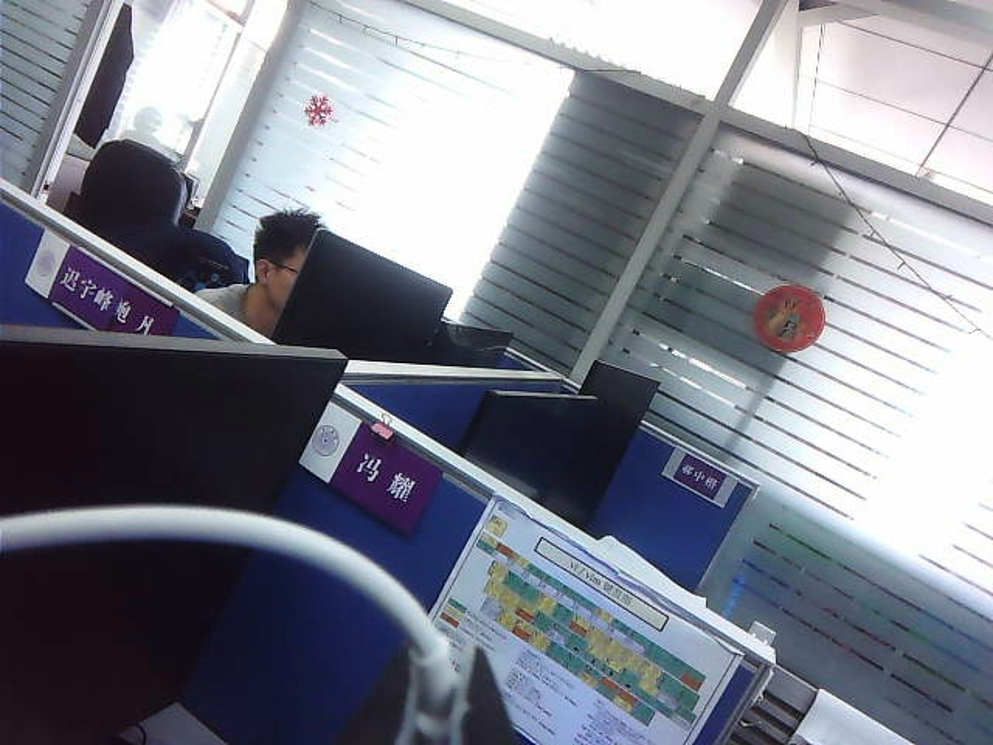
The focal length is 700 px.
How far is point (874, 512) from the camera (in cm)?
173.3
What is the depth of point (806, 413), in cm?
178.4
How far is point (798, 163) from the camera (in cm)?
180.1
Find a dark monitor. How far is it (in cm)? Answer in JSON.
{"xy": [357, 303], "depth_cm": 128.9}
